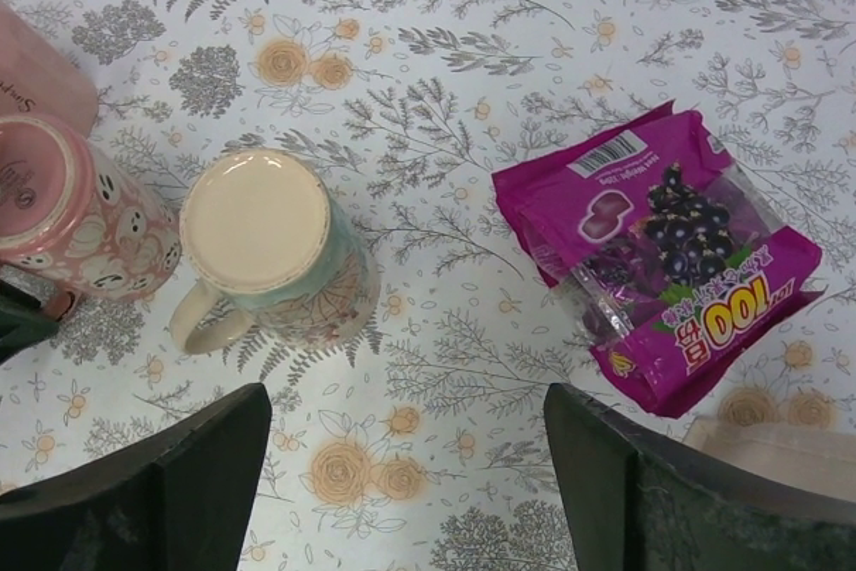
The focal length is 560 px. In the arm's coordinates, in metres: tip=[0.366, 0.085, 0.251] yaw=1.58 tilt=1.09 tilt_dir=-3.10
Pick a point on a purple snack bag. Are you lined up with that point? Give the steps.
Purple snack bag: at (678, 266)
Going straight down, the gripper lands at: (427, 430)
Error right in the image ≈ 0.148 m
Error up in the image ≈ 0.089 m
Image right, in the arm's axes = (cos(yaw), sin(yaw)) = (cos(1.58), sin(1.58)) = (-0.009, 1.000)
Image up, in the arm's axes = (-sin(yaw), cos(yaw)) = (-1.000, -0.009)
Move = error right × image right + error up × image up = 0.148 × (-0.009, 1.000) + 0.089 × (-1.000, -0.009) = (-0.090, 0.147) m
Goal = tip + move = (0.366, 0.085) + (-0.090, 0.147) = (0.276, 0.232) m
Length of the move = √((-0.090)² + 0.147²) = 0.172 m
Lined up (within 0.02 m)? 0.172 ≥ 0.02, so no
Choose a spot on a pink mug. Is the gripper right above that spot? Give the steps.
Pink mug: at (72, 222)
Going straight down, the gripper lands at: (427, 430)
Error right in the image ≈ -0.186 m
Error up in the image ≈ 0.107 m
Image right, in the arm's axes = (cos(yaw), sin(yaw)) = (cos(1.58), sin(1.58)) = (-0.009, 1.000)
Image up, in the arm's axes = (-sin(yaw), cos(yaw)) = (-1.000, -0.009)
Move = error right × image right + error up × image up = -0.186 × (-0.009, 1.000) + 0.107 × (-1.000, -0.009) = (-0.105, -0.187) m
Goal = tip + move = (0.366, 0.085) + (-0.105, -0.187) = (0.261, -0.102) m
Length of the move = √((-0.105)² + (-0.187)²) = 0.214 m
Lined up (within 0.02 m)? 0.214 ≥ 0.02, so no
